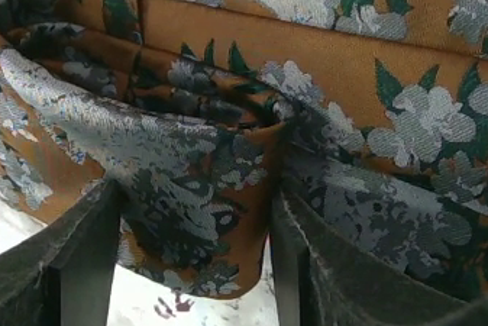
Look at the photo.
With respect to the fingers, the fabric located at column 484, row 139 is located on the right.
